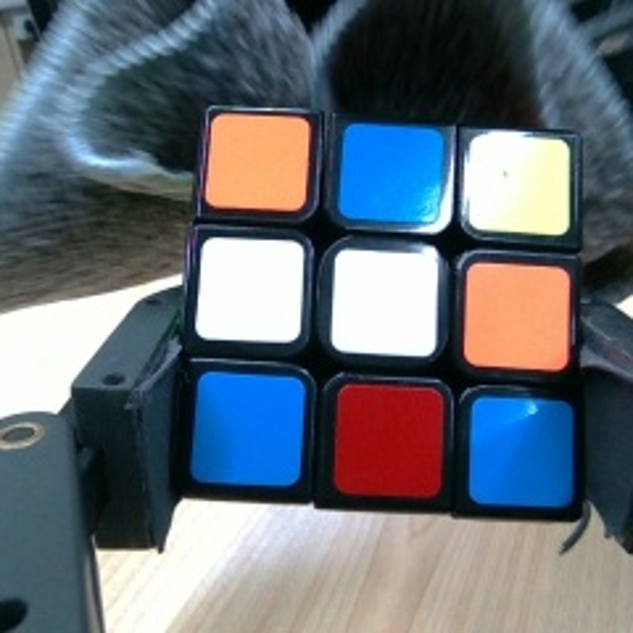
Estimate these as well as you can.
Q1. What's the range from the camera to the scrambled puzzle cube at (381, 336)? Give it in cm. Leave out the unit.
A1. 8.6

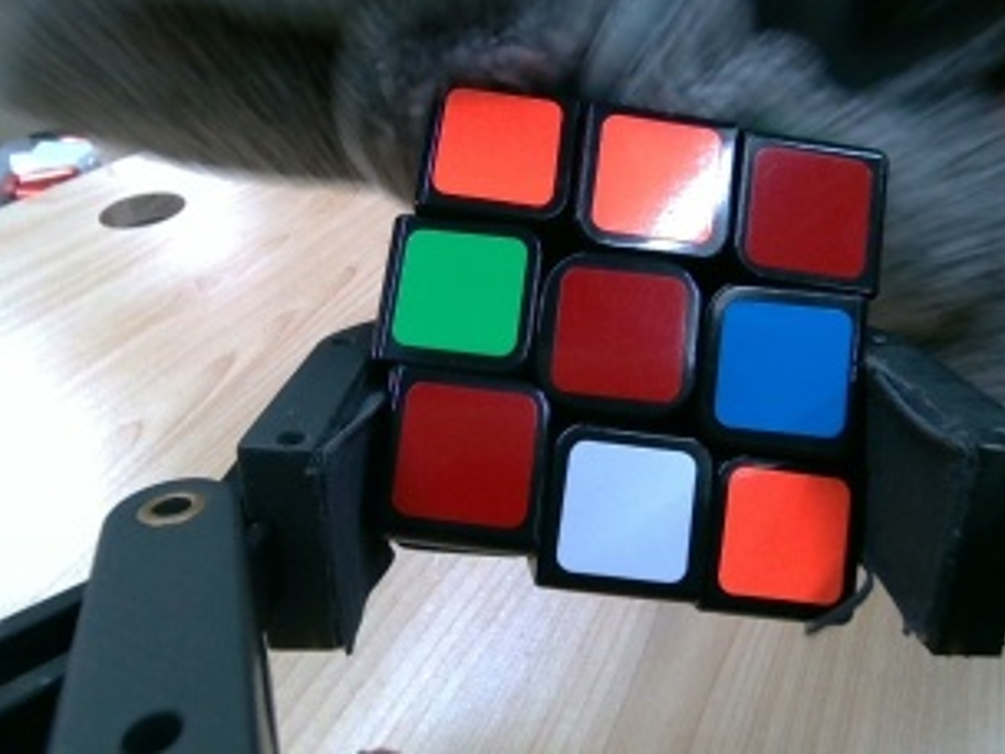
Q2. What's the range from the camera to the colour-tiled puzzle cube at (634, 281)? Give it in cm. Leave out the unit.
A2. 8.6

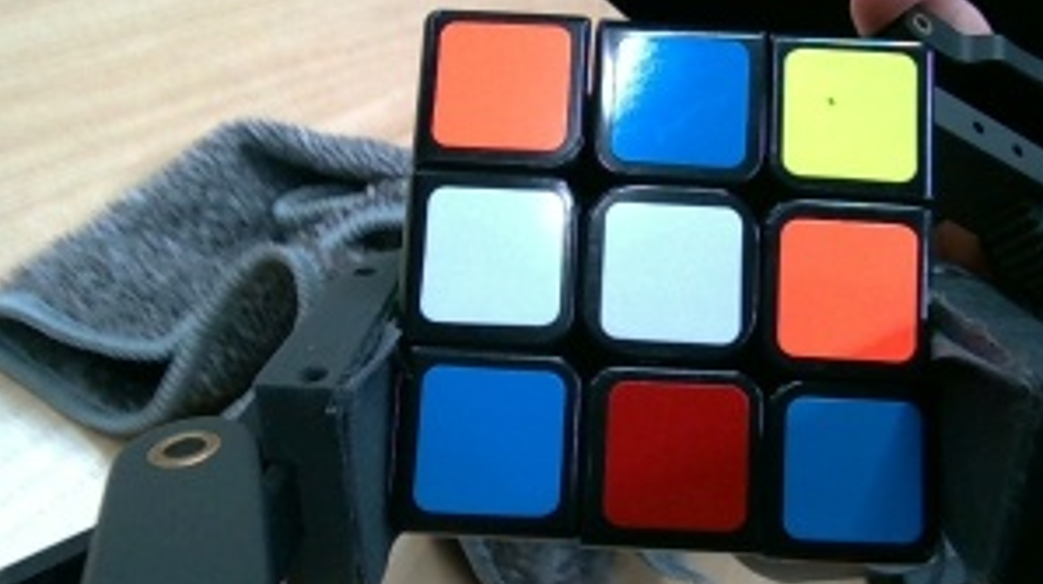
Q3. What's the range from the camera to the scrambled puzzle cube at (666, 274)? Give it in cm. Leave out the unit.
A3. 8.7

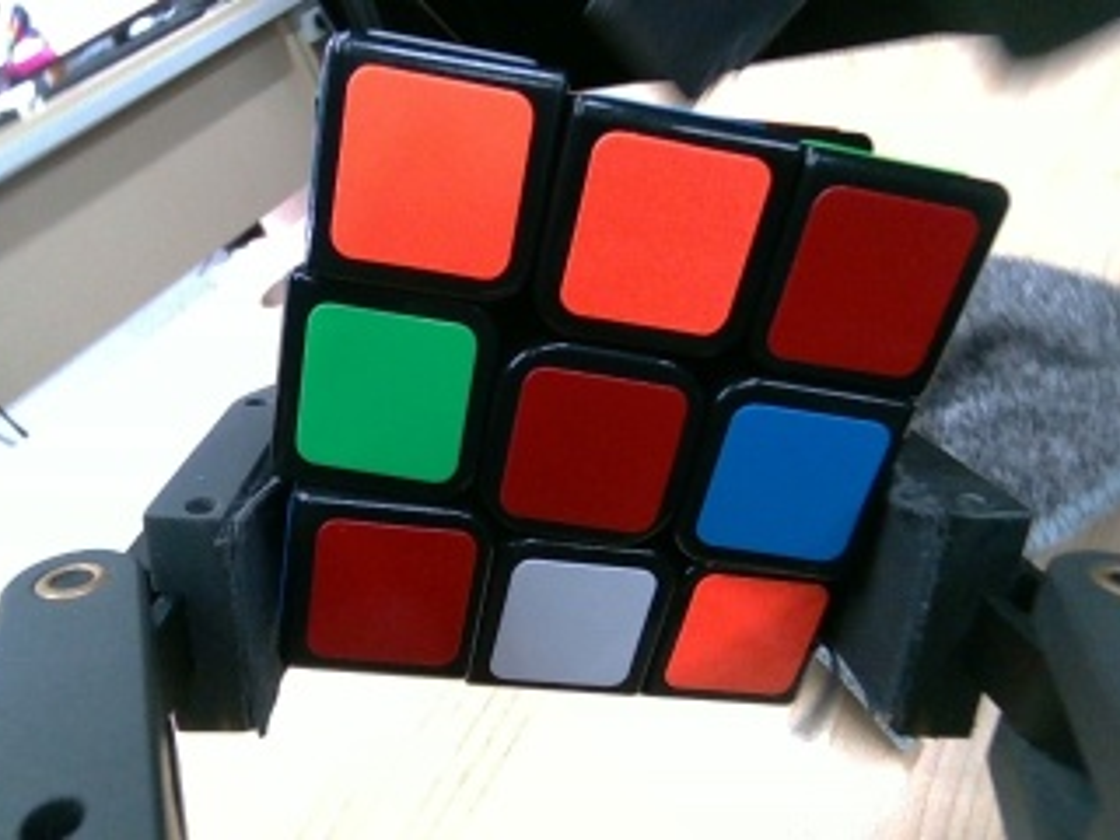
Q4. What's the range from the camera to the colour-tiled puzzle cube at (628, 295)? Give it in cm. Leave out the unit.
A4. 7.2

